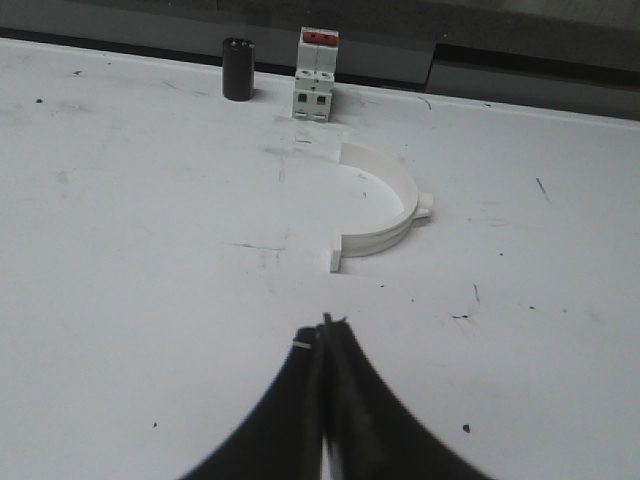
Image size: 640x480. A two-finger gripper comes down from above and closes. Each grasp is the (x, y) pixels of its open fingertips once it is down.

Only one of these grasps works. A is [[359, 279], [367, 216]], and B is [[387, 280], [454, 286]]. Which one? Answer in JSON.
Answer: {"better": "A", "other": "misses"}

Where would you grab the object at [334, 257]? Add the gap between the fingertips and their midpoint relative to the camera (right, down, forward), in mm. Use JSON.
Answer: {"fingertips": [[388, 210], [444, 219]], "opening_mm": 42, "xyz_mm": [75, -10, 369]}

